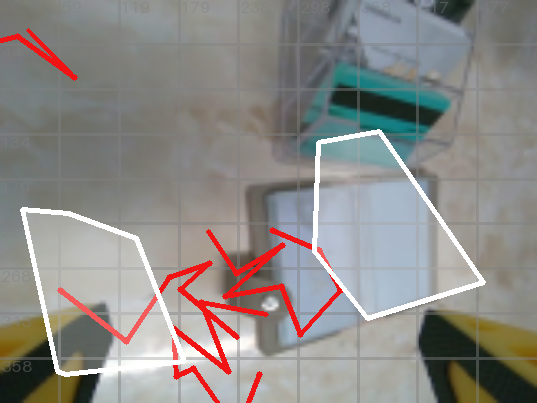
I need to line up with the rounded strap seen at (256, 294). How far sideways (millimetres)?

Best guess: 5 mm left.

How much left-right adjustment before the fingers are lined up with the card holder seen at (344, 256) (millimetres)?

That's 52 mm right.

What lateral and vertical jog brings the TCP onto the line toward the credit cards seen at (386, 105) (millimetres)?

Translate 70 mm right and 40 mm up.

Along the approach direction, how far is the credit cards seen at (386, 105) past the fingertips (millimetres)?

128 mm more.

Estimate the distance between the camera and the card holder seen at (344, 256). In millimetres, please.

It's roughly 218 mm from the lens.

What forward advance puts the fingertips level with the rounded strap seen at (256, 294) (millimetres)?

69 mm.

